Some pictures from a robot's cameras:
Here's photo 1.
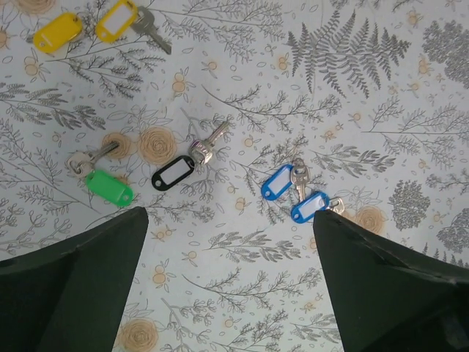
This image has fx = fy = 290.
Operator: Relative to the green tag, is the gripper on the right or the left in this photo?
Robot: Right
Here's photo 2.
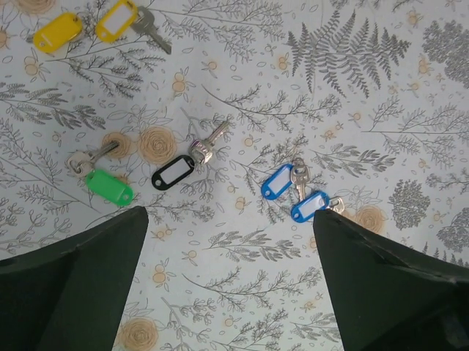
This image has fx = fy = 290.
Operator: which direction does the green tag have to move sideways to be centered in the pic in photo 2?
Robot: Right
